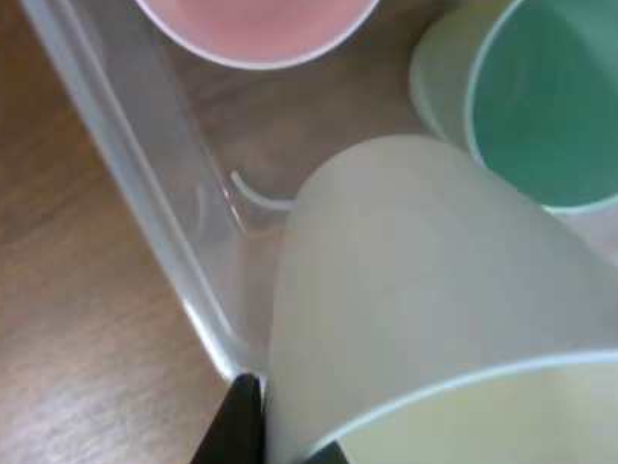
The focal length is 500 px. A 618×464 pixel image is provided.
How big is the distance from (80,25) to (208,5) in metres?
0.054

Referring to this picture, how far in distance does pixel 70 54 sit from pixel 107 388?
174mm

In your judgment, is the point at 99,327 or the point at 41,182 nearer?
the point at 41,182

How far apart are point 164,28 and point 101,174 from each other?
11.7 cm

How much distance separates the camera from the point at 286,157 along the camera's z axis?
231 millimetres

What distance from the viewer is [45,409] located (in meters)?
0.266

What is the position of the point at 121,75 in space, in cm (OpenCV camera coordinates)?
(-8.1, -6.7, 20.7)

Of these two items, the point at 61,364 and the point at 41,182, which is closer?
the point at 41,182

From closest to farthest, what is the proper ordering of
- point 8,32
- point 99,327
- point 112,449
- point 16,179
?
point 8,32, point 16,179, point 99,327, point 112,449

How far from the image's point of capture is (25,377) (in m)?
0.257

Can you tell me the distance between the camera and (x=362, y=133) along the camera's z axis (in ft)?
0.758

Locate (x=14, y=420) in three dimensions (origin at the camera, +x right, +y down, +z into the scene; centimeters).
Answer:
(-16.4, 10.5, 26.6)

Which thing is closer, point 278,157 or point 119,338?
point 278,157

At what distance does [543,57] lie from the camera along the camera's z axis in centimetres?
21.0

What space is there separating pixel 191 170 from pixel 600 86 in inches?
6.59

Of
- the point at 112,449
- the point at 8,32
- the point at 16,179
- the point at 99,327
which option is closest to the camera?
the point at 8,32

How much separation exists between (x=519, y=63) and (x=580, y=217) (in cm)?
9.0

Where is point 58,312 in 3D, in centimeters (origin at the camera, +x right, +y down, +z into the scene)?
(-12.8, 4.1, 24.5)

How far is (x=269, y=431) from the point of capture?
2.95 inches

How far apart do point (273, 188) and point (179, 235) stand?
0.052m

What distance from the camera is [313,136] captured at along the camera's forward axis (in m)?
0.229

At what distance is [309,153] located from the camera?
0.231 meters

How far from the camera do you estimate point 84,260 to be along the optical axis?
23.6 centimetres
